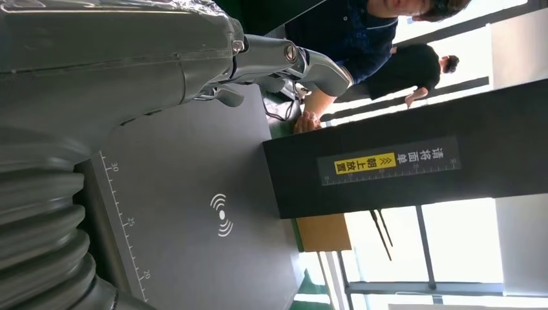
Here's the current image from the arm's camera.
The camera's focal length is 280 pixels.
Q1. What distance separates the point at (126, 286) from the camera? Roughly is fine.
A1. 23 centimeters.

